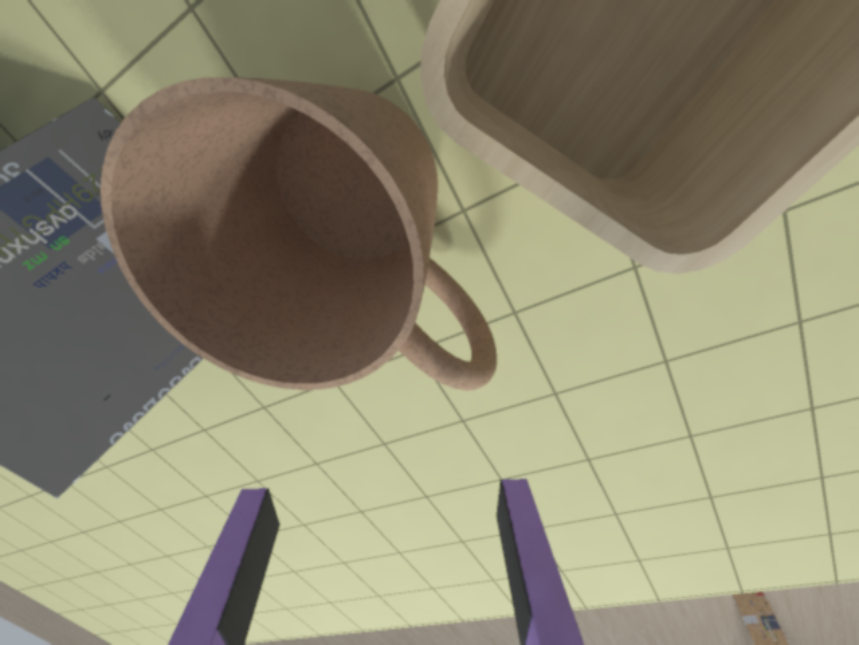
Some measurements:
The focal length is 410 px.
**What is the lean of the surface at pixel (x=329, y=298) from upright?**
approx. 4 deg

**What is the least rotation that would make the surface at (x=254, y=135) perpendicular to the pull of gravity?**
approx. 85 deg

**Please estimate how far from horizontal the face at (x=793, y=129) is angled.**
approx. 90 deg

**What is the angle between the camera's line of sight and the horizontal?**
approx. 57 deg

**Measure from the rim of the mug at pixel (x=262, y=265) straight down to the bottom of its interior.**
approx. 8 cm

